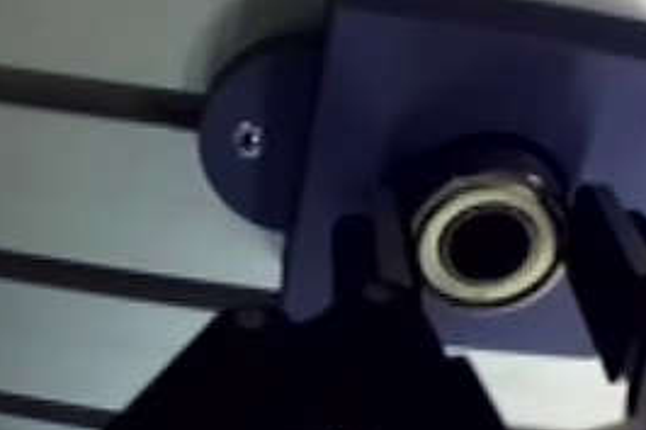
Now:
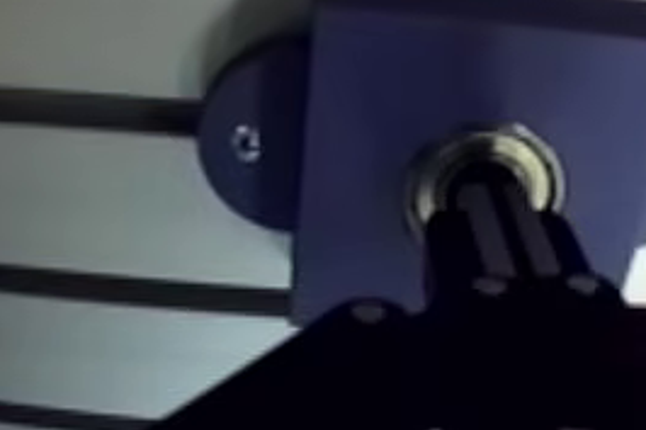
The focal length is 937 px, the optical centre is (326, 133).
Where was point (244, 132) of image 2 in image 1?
[247, 128]
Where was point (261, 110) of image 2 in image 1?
[266, 107]
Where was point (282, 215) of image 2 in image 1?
[279, 215]
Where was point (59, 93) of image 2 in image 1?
[59, 77]
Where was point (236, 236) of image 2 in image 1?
[229, 234]
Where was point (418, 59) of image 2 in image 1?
[432, 66]
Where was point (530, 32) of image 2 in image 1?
[545, 47]
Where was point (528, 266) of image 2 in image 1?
on the gripper
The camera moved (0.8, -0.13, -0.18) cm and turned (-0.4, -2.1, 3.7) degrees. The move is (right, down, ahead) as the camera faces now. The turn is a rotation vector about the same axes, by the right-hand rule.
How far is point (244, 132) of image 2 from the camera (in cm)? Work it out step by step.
In image 1: (247, 128)
Lens distortion: small
With the camera's turn undone = (247, 128) rotated by (0.4, 2.1, -3.7) degrees = (281, 125)
Parallax in x = 281 - 244 = 37 px
Pixels from centre = 281 - 326 = -45 px
Depth = (focal length * move right - pixels from centre * move ahead) / parallax = (937 * 0.8 - (-45) * (-0.18)) / 37 = (749.6 - 8.1) / 37 = 741.5 / 37 = 20.0 cm
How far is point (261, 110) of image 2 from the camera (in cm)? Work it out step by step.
In image 1: (266, 107)
Lens distortion: small
With the camera's turn undone = (266, 107) rotated by (0.4, 2.1, -3.7) degrees = (299, 103)
Parallax in x = 299 - 261 = 38 px
Pixels from centre = 299 - 326 = -27 px
Depth = (focal length * move right - pixels from centre * move ahead) / parallax = (937 * 0.8 - (-27) * (-0.18)) / 38 = (749.6 - 4.86) / 38 = 744.74 / 38 = 19.6 cm
